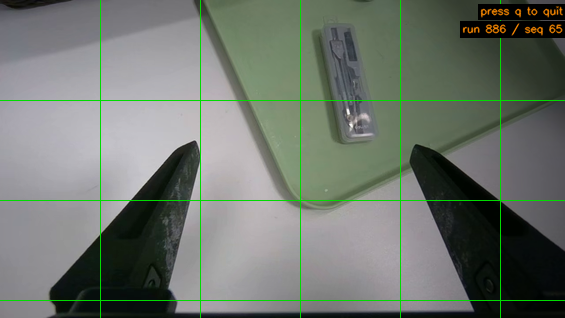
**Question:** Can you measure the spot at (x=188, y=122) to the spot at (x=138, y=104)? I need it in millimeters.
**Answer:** Measured in 3D, the distance from the spot at (x=188, y=122) to the spot at (x=138, y=104) is 46 millimeters.

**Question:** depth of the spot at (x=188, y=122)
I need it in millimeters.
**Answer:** The picture puts the spot at (x=188, y=122) at a depth of 252 millimeters.

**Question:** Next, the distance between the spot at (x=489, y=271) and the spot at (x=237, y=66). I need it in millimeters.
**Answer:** From the spot at (x=489, y=271) to the spot at (x=237, y=66) it is 250 millimeters.

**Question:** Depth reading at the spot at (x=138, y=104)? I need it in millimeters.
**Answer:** The camera is separated from the spot at (x=138, y=104) by 248 millimeters.

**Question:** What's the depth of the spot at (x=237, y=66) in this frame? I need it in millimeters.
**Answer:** The range from the camera to the spot at (x=237, y=66) is 271 millimeters.

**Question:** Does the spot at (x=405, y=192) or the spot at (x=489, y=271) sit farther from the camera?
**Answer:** Of the spot at (x=405, y=192) and the spot at (x=489, y=271), the one farther from the camera is the spot at (x=405, y=192).

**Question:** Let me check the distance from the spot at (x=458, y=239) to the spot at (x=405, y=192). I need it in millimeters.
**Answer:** As the crow flies, the spot at (x=458, y=239) to the spot at (x=405, y=192) is 194 millimeters.

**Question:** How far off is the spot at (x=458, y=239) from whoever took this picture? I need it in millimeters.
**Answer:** The depth at the spot at (x=458, y=239) is 89 millimeters.

